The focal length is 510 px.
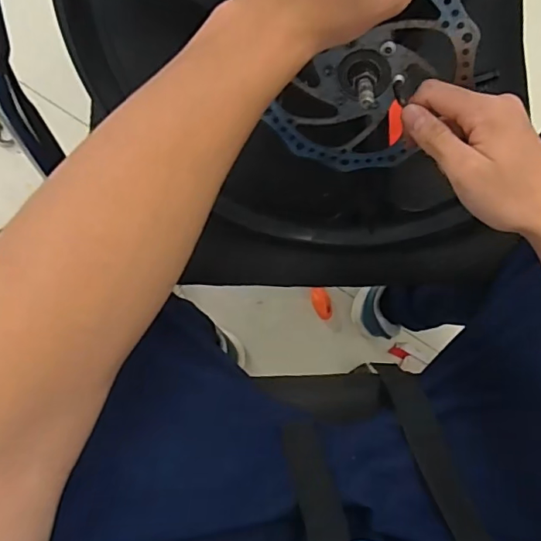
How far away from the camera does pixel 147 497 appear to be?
409 mm

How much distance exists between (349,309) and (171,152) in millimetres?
753

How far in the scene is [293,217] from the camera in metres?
0.497

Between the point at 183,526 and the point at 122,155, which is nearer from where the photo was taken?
the point at 122,155

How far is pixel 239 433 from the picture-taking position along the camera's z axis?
17.91 inches

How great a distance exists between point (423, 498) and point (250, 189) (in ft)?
1.011

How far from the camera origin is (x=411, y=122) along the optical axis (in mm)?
318

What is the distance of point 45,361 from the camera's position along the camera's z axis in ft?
0.649

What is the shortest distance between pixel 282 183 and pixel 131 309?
0.928ft

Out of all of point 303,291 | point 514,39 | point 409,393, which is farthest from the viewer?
point 303,291

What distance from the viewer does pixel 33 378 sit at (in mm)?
196

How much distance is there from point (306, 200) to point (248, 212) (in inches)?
2.22

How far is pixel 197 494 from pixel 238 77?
0.327m

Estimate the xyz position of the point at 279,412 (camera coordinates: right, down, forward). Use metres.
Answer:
(0.012, 0.131, 0.478)

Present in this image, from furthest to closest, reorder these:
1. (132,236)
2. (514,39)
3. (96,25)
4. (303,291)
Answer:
(303,291), (514,39), (96,25), (132,236)

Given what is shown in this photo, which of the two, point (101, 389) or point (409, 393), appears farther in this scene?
point (409, 393)

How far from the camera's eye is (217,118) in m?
0.243

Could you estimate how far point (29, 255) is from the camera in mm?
201

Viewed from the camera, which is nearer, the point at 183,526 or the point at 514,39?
the point at 183,526

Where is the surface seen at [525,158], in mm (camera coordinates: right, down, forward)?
(156, -68, 287)

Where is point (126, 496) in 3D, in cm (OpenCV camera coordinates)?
(-10.2, 16.8, 40.5)

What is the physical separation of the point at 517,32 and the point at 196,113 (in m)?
0.485

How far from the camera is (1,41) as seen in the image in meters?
0.364
